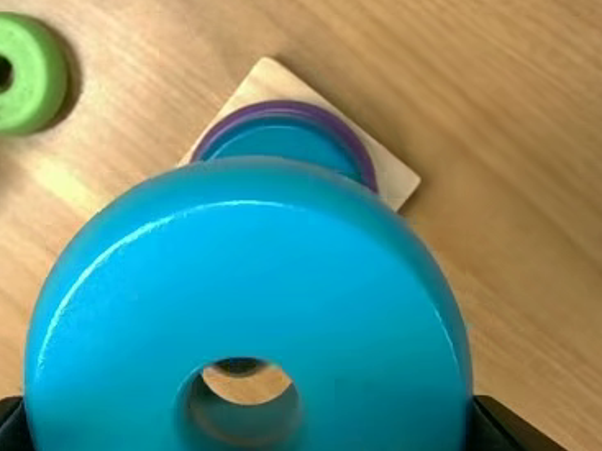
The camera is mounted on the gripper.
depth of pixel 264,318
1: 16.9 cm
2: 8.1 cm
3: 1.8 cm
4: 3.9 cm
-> 2
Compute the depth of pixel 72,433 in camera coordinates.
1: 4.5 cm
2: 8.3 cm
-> 2
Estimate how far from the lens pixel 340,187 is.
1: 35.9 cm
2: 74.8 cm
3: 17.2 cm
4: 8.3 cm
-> 4
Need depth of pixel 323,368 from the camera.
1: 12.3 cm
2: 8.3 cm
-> 2
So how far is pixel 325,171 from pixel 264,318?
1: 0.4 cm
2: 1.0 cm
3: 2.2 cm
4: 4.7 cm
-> 3
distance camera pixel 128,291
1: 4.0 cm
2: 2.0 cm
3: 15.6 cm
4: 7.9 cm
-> 4
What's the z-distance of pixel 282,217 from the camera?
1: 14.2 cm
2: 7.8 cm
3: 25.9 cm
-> 2
